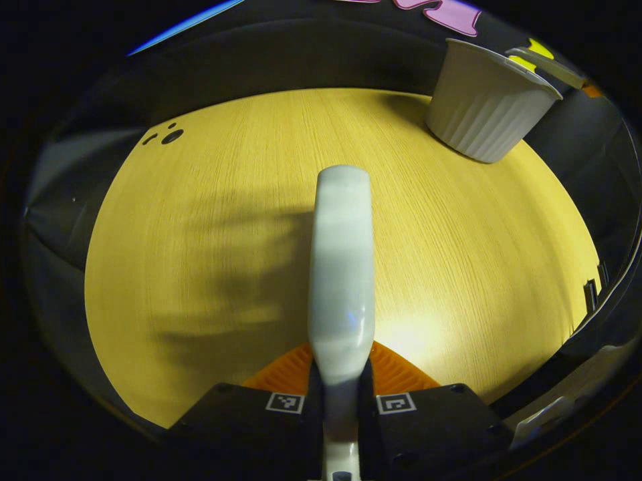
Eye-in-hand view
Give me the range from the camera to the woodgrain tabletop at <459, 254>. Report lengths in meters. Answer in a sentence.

The woodgrain tabletop at <459, 254> sits 0.197 meters from the camera.

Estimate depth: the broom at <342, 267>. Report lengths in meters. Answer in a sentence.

The distance from the camera to the broom at <342, 267> is 0.105 meters.

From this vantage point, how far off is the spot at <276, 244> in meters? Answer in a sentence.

The spot at <276, 244> lies at roughly 0.203 meters from the camera.

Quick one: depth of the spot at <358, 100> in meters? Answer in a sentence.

The z-distance from the camera to the spot at <358, 100> is 0.310 meters.

